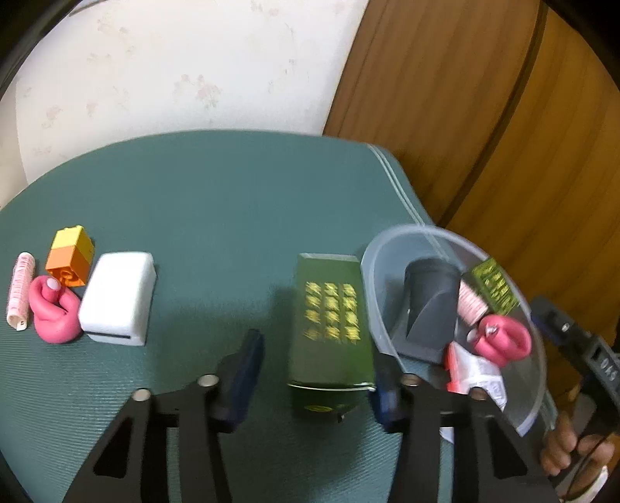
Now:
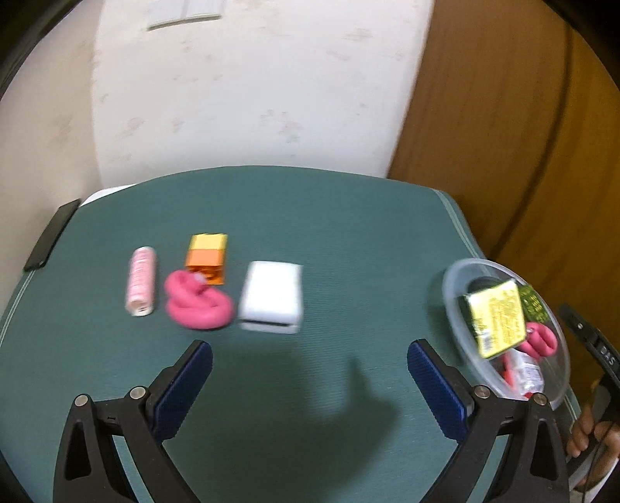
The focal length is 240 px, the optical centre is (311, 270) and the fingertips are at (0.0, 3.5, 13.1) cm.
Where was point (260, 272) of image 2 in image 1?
[103, 268]
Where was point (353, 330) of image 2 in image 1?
[217, 337]
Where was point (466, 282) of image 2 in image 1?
[401, 257]
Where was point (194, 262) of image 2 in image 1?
[51, 265]
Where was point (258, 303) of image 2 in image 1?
[90, 312]
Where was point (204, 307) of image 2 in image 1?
[57, 318]
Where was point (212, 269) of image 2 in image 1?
[69, 270]
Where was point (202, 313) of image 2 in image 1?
[54, 325]
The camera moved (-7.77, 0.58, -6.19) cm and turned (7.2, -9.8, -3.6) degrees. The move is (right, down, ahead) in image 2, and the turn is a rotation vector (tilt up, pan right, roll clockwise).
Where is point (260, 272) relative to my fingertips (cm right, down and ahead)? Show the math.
Match in image 1: (103, 268)
Lens distortion: too large to triangulate
Estimated depth: about 20.2 cm
Right of the camera = (x - centre x) * depth / focal length = (260 - 311) * 20.2 / 240 = -4.3 cm
Down from the camera = (y - centre y) * depth / focal length = (272 - 270) * 20.2 / 240 = 0.2 cm
Offset = (right, down, depth) - fingertips = (-4.3, 0.2, 20.2) - (0.0, 3.5, 13.1) = (-4.3, -3.3, 7.1) cm
Would closing now pinch that exact spot? no
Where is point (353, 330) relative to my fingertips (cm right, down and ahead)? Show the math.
Match in image 1: (217, 337)
Lens distortion: too large to triangulate
Estimated depth: about 20.9 cm
Right of the camera: about 3.8 cm
Down from the camera: about 5.4 cm
Offset = (right, down, depth) - fingertips = (3.8, 5.4, 20.9) - (0.0, 3.5, 13.1) = (3.8, 1.9, 7.8) cm
Would closing now pinch that exact spot? no
